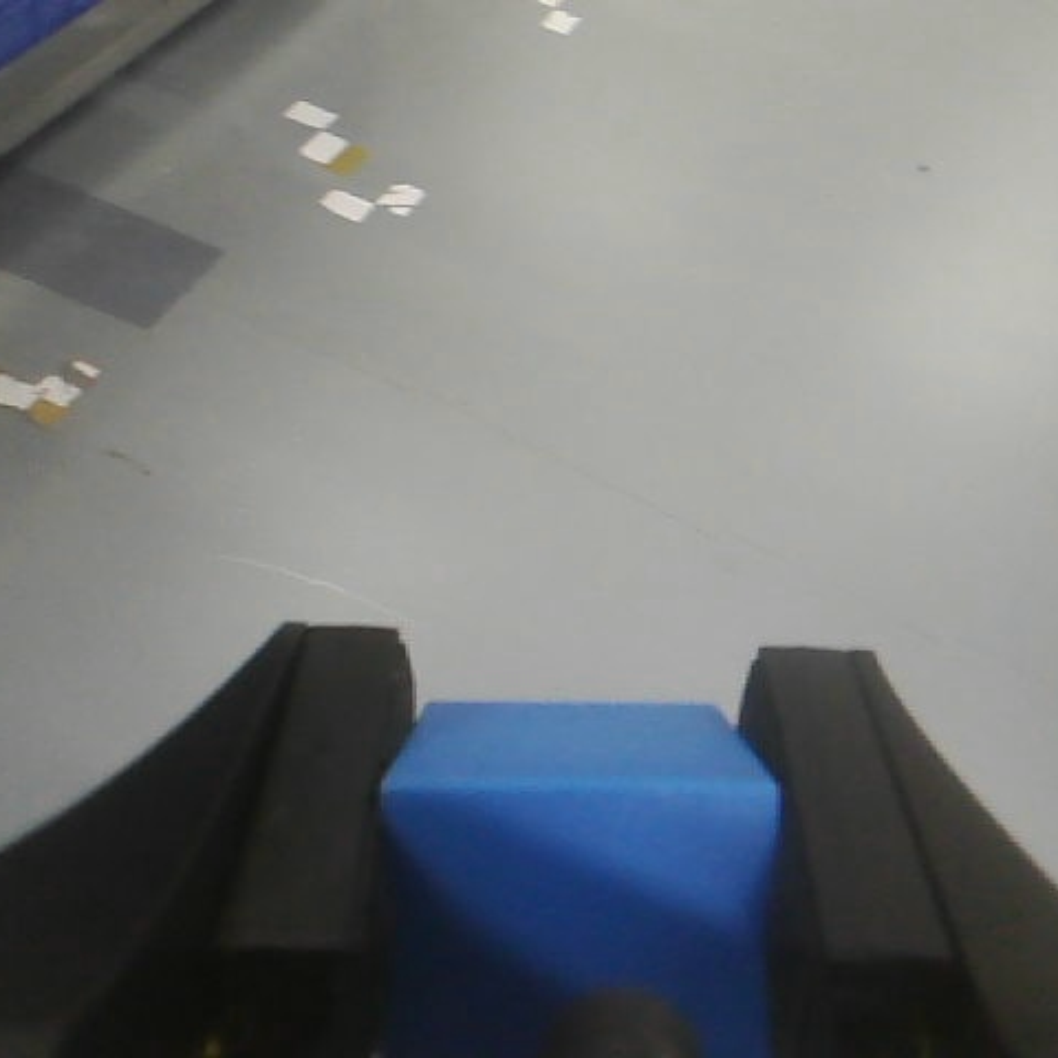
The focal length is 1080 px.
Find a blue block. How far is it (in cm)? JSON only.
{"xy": [580, 849], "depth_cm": 9.2}
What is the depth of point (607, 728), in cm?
10.9
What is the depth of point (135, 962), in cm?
6.2
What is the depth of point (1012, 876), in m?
0.079
